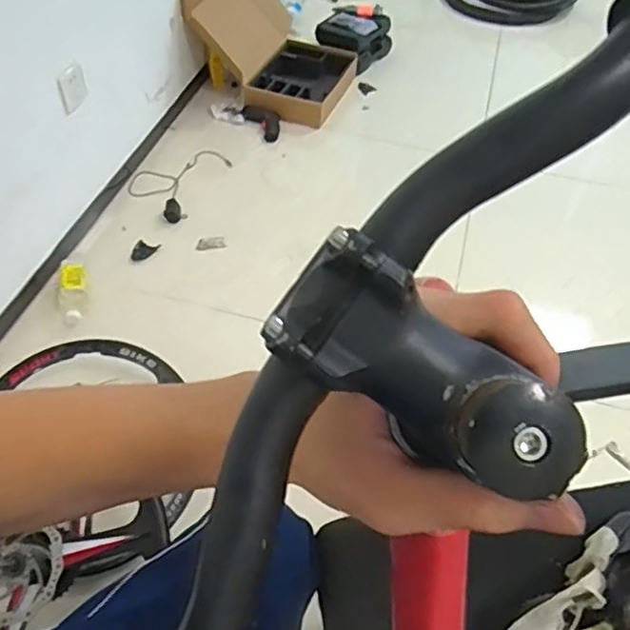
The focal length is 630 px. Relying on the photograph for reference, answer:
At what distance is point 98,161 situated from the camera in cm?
163.0

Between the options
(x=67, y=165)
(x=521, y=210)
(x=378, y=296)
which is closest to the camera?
(x=378, y=296)

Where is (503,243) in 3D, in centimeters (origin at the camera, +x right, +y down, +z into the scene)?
(69.1, -26.3, 231.1)

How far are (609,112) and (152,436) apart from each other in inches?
8.81

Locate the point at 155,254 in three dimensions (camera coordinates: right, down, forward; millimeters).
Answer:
(-391, -148, 1549)

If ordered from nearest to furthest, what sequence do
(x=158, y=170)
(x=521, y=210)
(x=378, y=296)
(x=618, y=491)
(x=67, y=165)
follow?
(x=378, y=296) < (x=618, y=491) < (x=67, y=165) < (x=158, y=170) < (x=521, y=210)

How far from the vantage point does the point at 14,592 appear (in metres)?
0.89

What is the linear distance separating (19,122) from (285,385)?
1.51 metres

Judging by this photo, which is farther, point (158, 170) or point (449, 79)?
point (449, 79)

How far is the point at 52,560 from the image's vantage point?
0.91 meters

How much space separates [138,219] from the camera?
1630 millimetres

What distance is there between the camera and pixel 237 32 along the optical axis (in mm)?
2028

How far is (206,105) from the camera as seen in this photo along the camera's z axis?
6.599 ft

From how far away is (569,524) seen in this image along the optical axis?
188mm

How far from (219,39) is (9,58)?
0.77 meters

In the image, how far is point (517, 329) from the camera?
0.21 metres

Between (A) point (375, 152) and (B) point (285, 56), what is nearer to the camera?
(A) point (375, 152)

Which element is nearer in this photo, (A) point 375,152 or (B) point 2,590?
(B) point 2,590

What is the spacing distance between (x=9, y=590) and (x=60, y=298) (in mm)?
671

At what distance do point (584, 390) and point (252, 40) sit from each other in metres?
1.86

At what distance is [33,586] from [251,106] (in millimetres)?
1523

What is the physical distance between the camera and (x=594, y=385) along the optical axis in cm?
53.1

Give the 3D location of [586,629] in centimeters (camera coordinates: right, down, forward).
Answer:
(25.1, 29.0, 58.3)
